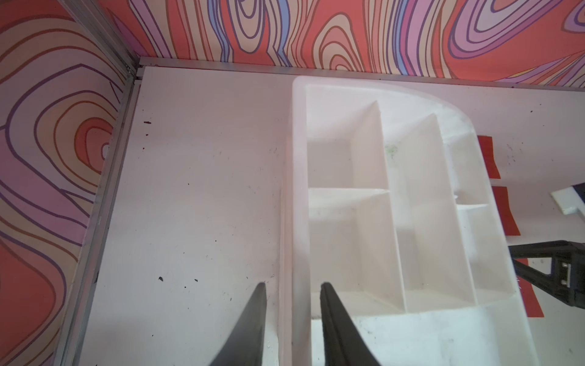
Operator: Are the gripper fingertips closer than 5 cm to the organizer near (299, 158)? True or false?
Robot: False
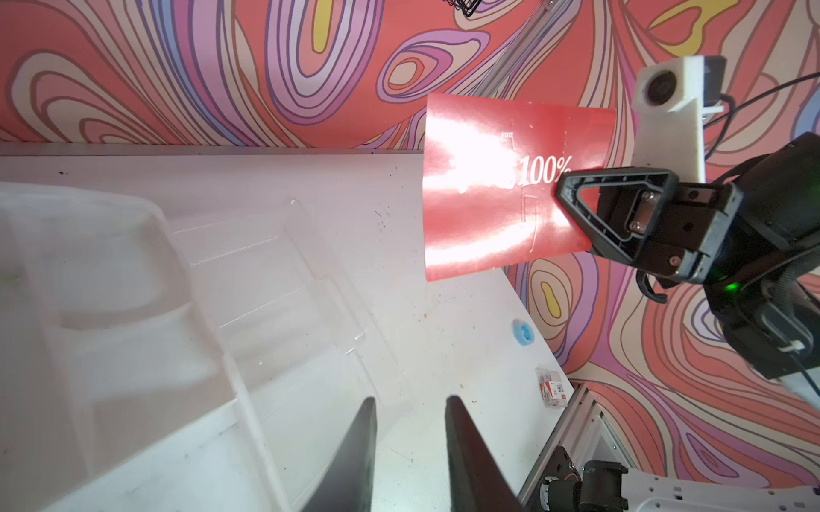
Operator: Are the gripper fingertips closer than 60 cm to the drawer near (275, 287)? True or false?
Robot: True
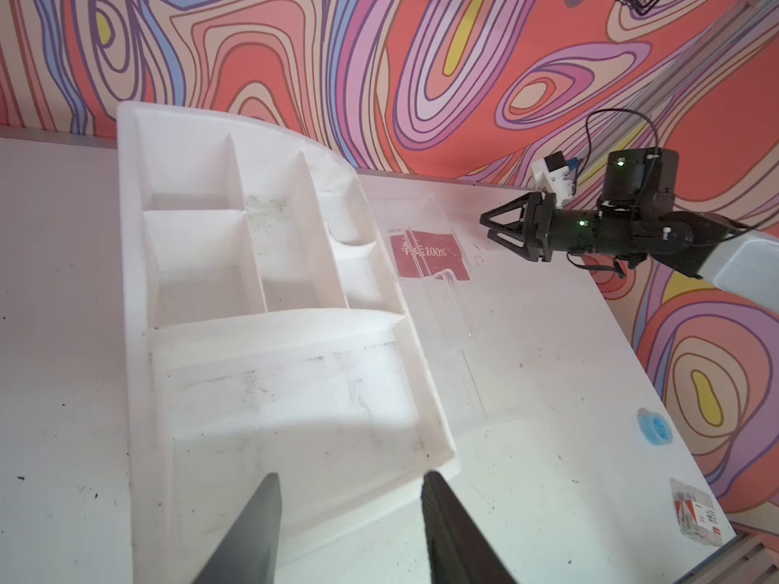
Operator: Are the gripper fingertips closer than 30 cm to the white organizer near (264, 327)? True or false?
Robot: True
